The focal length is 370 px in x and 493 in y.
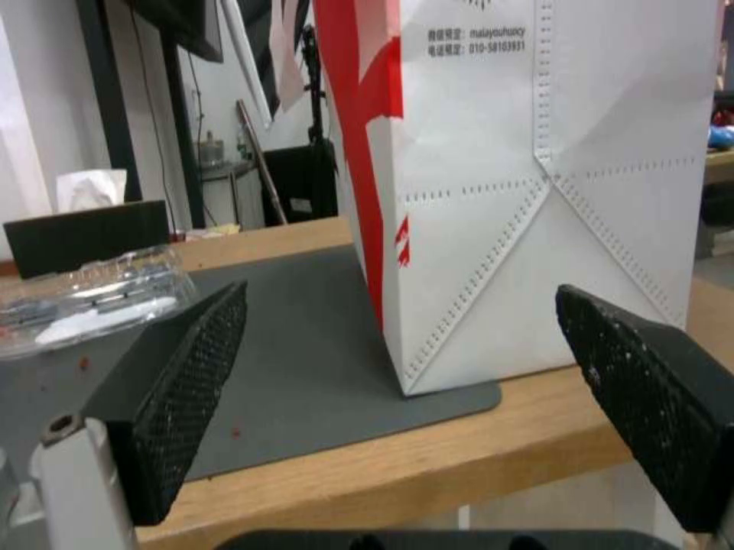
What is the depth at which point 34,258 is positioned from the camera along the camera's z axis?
2.120 feet

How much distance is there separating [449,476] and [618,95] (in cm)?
18.1

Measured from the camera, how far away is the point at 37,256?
2.121ft

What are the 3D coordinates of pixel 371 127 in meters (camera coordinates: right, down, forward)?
(0.002, -0.066, 0.222)

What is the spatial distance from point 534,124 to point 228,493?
8.42 inches

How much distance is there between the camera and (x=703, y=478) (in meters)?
0.071

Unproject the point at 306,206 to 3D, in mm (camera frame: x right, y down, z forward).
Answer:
(-433, -353, 2629)

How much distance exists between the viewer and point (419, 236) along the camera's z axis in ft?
0.678

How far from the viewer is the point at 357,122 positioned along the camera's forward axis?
9.73 inches

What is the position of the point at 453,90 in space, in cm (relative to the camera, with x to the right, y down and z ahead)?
(4.5, -7.3, 19.5)

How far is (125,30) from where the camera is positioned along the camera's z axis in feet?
3.264

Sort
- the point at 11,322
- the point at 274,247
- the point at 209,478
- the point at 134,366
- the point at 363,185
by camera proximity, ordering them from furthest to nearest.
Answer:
the point at 274,247 > the point at 11,322 > the point at 363,185 > the point at 209,478 > the point at 134,366

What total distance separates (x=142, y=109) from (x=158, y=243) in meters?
0.537

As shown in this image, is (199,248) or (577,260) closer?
(577,260)

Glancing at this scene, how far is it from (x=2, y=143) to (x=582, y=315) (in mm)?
942

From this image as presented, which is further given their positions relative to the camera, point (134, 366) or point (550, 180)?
point (550, 180)

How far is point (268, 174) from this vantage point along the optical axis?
2449mm

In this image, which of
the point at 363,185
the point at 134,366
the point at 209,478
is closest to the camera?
the point at 134,366

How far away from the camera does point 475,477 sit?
0.174 meters

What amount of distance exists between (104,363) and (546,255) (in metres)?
0.386

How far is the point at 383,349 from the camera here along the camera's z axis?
287mm

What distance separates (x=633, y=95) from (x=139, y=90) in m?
1.229

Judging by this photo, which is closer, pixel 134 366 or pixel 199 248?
pixel 134 366
